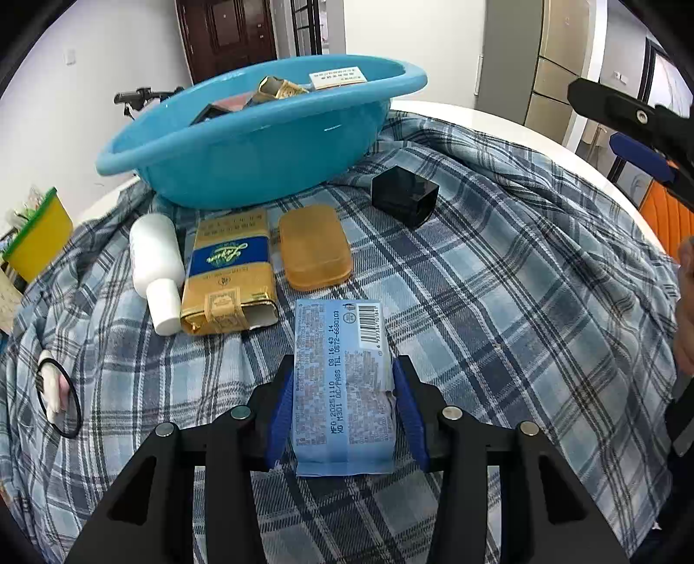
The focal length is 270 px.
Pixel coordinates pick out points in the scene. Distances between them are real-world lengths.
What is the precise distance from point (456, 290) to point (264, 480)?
14.8cm

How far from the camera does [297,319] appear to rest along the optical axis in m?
0.12

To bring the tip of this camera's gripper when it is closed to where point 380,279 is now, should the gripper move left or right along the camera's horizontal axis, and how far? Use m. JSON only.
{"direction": "right", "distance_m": 0.021}

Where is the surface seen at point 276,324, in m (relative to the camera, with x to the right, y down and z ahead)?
(-0.040, 0.017, 0.145)

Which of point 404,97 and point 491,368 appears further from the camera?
point 404,97

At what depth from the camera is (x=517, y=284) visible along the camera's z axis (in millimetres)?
154

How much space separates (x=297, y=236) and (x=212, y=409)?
11.0cm

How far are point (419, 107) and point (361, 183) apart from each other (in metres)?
0.31

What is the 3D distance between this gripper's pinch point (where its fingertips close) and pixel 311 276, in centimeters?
5.2

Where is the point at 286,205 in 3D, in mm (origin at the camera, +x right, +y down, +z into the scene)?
(-50, -72, 208)

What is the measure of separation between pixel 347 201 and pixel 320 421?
0.16m

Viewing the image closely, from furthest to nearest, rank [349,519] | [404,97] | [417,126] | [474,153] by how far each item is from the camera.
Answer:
[404,97]
[417,126]
[474,153]
[349,519]

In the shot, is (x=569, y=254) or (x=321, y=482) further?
(x=569, y=254)

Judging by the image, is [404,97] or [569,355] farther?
[404,97]

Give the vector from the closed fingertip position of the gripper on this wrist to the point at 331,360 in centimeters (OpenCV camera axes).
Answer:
(-0.6, -0.8, -2.5)

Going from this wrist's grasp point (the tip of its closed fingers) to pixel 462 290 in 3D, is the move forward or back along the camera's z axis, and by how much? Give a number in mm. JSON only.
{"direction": "forward", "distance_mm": 24}

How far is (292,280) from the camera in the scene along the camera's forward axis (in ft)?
0.50

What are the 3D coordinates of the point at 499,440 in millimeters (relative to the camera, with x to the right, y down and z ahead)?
(47, 46, 64)

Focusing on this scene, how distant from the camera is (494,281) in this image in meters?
0.16

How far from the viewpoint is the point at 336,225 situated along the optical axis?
163 millimetres

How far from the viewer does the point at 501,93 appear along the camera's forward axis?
1094mm

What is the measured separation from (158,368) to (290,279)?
102mm

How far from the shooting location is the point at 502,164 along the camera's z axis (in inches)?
7.48

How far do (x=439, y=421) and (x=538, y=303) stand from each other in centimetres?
12.7

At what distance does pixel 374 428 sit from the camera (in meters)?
0.09

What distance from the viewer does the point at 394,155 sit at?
215mm

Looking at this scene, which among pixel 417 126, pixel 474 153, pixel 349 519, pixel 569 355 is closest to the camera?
pixel 349 519
